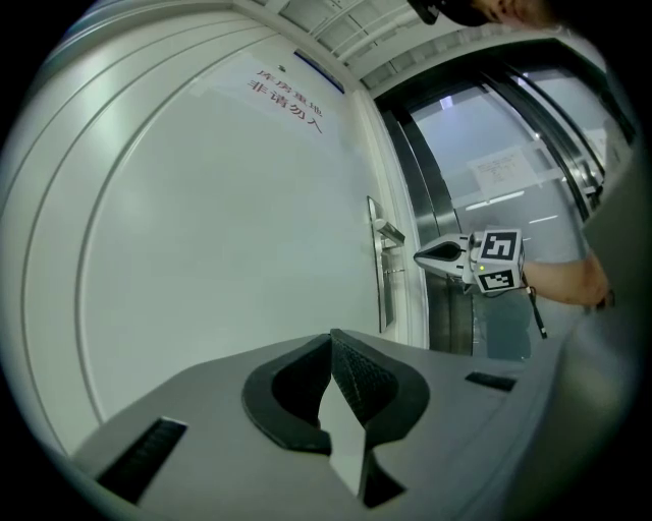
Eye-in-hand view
**Question:** Estimate the depth separation of pixel <288, 190> relative to pixel <343, 346>.
**Answer:** 0.117 meters.

**Question:** Roughly how far is the white door located at <205, 245> from pixel <241, 252> in the actual scene?
**Answer:** 0.037 meters.

**Question:** What's the range from the camera to pixel <414, 177>?
**Answer:** 0.695 meters.

**Question:** Which would the camera see as farther away: the white door located at <205, 245> or pixel <242, 246>?
**Answer:** Pixel <242, 246>.

**Question:** Of the two, pixel <241, 252> and pixel <307, 174>, which is closest to the camera?
**Answer:** Pixel <241, 252>.

**Question:** Can you tell if pixel <280, 189> is more than 0.1 meters away from the camera? (Y/N)
**Answer:** Y.

